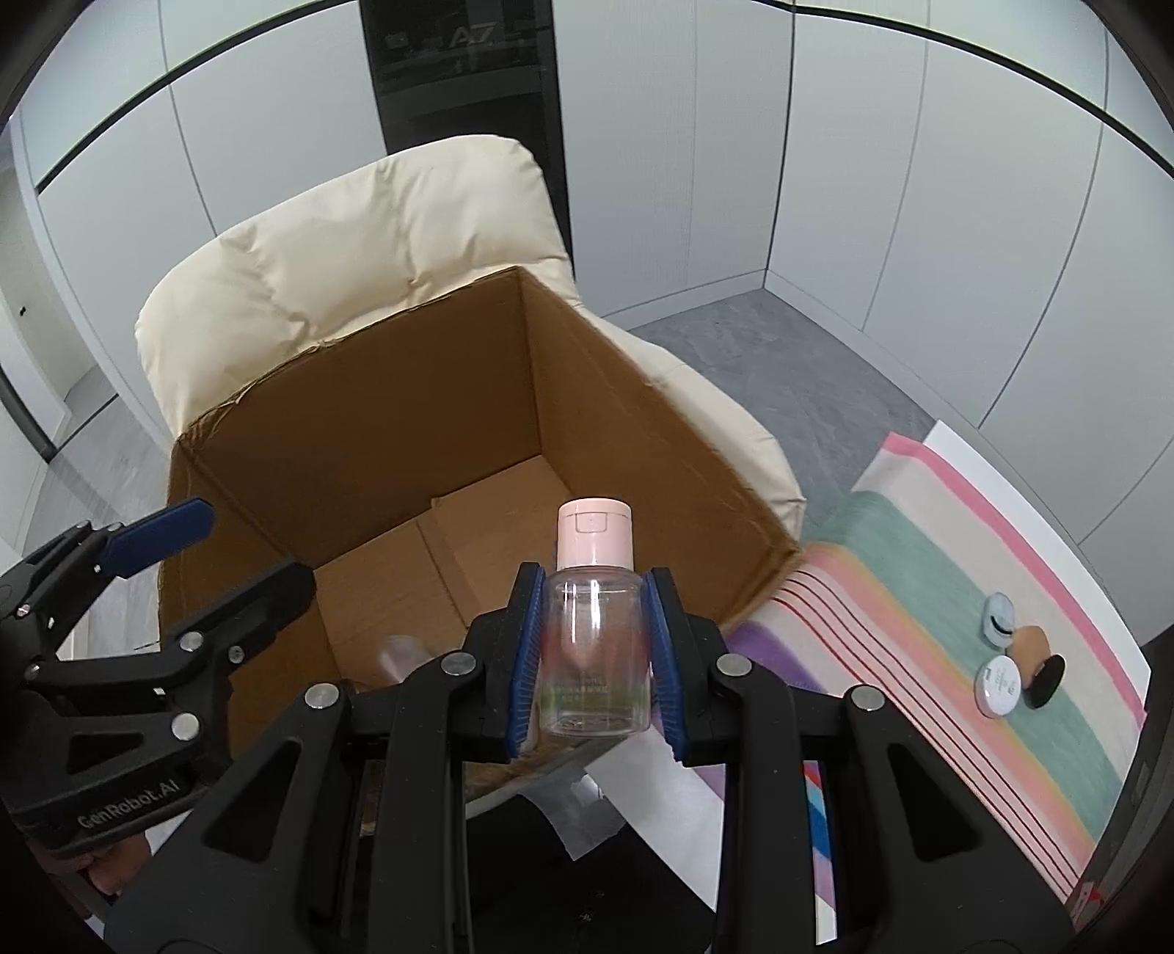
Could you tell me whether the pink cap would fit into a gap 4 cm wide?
Yes
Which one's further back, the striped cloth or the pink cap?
The striped cloth
